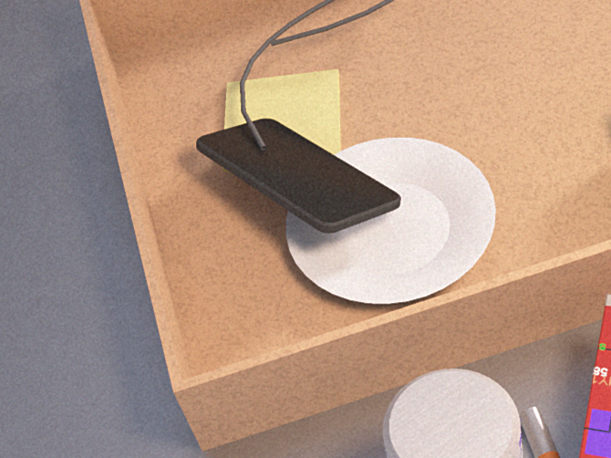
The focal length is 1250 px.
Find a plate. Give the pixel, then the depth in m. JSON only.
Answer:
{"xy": [406, 235], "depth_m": 0.881}

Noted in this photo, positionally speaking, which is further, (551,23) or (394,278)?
(551,23)

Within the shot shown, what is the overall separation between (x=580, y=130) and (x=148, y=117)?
13.39 inches

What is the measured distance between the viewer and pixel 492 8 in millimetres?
1013

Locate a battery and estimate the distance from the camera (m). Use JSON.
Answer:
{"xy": [543, 448], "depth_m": 0.755}

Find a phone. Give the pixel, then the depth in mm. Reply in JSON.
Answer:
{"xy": [299, 175], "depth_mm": 879}

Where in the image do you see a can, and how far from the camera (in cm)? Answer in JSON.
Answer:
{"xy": [454, 440], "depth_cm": 66.2}

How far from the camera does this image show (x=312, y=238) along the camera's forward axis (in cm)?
88.4

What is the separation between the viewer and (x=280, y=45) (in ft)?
3.377

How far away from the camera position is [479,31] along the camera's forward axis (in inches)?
39.37

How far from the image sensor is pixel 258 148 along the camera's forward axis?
911 mm

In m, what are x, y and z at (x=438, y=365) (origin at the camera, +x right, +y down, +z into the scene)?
(0.086, 0.088, 0.809)

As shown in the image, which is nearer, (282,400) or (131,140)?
(282,400)

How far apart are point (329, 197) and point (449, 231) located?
9.1 centimetres

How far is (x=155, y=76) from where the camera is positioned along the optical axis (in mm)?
1032

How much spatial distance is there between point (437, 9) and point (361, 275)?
27.5 cm

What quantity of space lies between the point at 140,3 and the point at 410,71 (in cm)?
23.0

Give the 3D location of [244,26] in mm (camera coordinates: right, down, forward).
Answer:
(-51, -170, 1050)

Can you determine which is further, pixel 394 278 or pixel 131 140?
pixel 131 140

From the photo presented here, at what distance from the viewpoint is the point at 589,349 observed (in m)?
0.808

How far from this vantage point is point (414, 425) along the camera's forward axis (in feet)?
2.203
